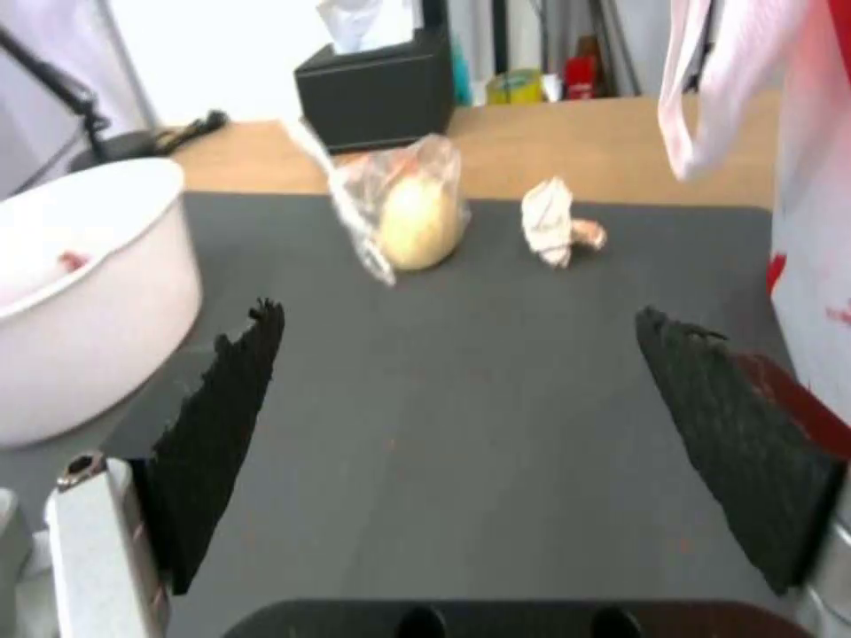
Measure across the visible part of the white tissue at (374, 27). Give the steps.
Real size ≈ 12.4 cm
Opposite edges: (327, 27), (413, 27)
Size in the image = 413 − 327 = 86 px
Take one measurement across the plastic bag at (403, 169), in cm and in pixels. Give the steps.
Real size ≈ 10.9 cm
Opposite edges: (335, 208), (450, 143)
Size in the image = √((450 − 335)² + (208 − 143)²) = 132 px
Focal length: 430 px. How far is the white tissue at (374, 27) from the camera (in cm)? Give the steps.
Distance from the camera = focal length × real size ÷ size in the image = 430 × 12.4 ÷ 86 = 62.0 cm
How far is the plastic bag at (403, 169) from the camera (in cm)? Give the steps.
Distance from the camera = focal length × real size ÷ size in the image = 430 × 10.9 ÷ 132 = 35.5 cm
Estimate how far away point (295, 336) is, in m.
0.353
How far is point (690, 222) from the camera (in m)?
0.384
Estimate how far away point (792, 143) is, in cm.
19.1
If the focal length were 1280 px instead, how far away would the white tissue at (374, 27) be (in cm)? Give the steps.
Distance from the camera = focal length × real size ÷ size in the image = 1280 × 12.4 ÷ 86 = 184.6 cm
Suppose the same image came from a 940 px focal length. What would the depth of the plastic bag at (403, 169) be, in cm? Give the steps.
Distance from the camera = focal length × real size ÷ size in the image = 940 × 10.9 ÷ 132 = 77.6 cm
